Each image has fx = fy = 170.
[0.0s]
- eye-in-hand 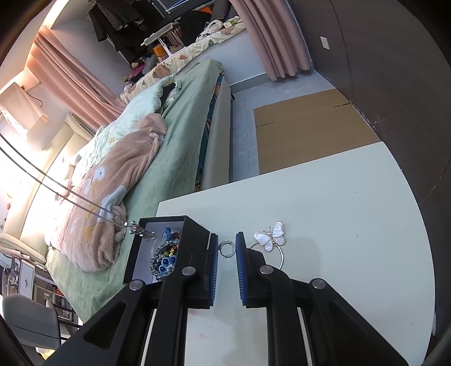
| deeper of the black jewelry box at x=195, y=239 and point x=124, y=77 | point x=124, y=77 |
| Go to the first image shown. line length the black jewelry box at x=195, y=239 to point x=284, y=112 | 110.9cm |
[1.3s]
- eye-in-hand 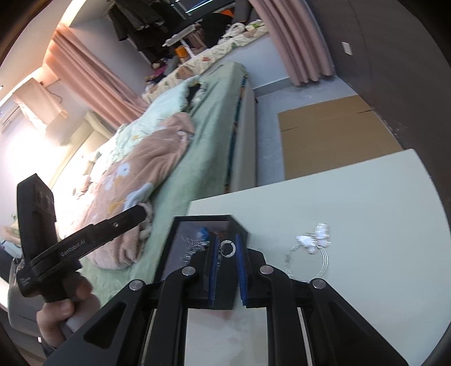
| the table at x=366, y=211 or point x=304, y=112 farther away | point x=304, y=112 |
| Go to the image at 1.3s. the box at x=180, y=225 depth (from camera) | 27.2cm |
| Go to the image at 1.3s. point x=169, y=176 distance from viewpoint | 50.1cm |
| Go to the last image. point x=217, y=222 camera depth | 23.6cm |
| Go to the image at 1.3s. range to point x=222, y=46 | 113.2cm |
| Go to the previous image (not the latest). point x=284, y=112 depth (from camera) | 103.9cm |
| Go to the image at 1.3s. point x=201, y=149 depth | 50.4cm |
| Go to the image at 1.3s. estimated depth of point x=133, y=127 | 101.9cm |
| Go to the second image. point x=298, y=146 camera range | 90.5cm |
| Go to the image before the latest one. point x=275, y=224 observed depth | 21.5cm |
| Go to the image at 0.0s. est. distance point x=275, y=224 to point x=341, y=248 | 9.1cm |
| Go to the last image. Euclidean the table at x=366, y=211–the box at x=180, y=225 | 27.7cm |
